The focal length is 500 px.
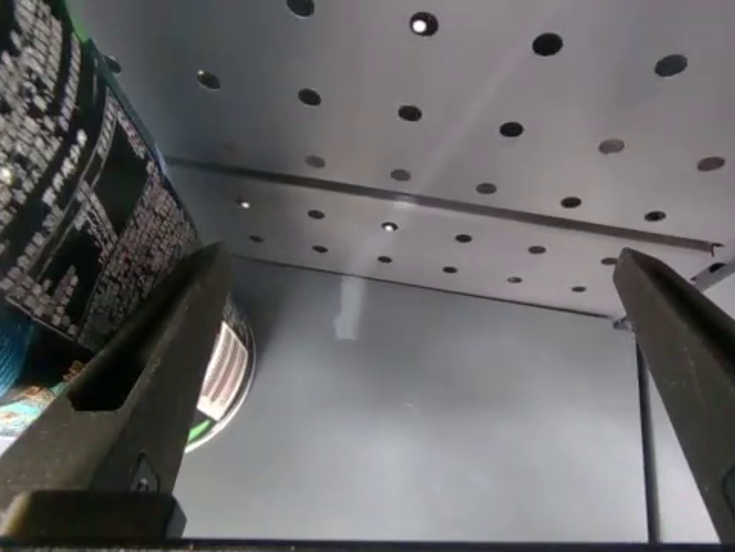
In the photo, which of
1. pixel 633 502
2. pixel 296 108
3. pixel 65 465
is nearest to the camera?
pixel 65 465

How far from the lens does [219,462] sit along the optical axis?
187mm

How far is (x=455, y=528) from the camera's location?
0.587ft

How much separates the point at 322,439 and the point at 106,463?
13.1cm

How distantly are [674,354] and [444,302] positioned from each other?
12.4 centimetres

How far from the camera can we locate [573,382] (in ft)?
0.67

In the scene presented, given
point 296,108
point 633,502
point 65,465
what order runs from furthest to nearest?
1. point 633,502
2. point 296,108
3. point 65,465

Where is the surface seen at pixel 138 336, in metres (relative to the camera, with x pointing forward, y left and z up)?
(0.089, 0.040, -0.011)

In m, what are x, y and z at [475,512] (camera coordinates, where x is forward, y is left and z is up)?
(0.181, -0.040, -0.087)

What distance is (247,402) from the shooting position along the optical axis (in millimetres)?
198

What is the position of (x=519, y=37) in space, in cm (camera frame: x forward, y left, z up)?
(9.8, -3.1, 4.8)

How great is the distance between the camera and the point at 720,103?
4.08 inches

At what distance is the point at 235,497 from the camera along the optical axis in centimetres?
18.2

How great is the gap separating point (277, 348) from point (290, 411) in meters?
0.03

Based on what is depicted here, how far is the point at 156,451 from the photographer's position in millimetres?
83

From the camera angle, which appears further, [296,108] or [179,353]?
[296,108]

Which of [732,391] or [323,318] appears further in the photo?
[323,318]

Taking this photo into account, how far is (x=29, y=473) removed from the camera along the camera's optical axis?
65 millimetres

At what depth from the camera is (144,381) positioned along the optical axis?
0.261 feet

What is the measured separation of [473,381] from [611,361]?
0.06 metres

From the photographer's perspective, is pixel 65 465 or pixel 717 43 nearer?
pixel 65 465

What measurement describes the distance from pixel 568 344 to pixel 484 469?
0.211 ft
